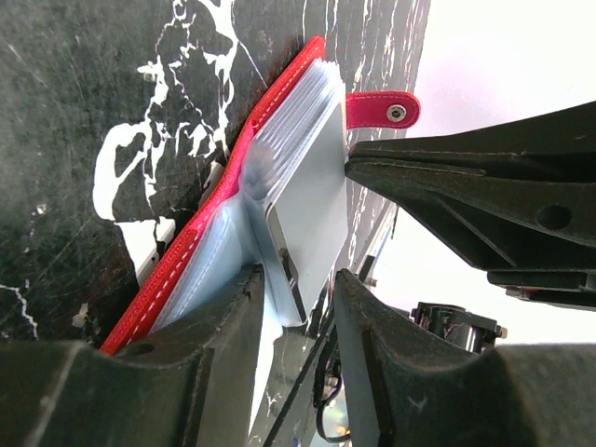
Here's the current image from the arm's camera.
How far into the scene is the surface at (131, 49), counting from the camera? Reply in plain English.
The camera is 3.1 inches from the surface at (131, 49).
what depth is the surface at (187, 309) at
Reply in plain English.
It's 4.2 inches away.
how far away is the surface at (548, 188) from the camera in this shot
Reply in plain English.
It's roughly 4.8 inches from the lens.
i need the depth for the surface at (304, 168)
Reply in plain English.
The camera is 5.3 inches from the surface at (304, 168).
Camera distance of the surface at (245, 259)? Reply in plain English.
Approximately 5.3 inches.
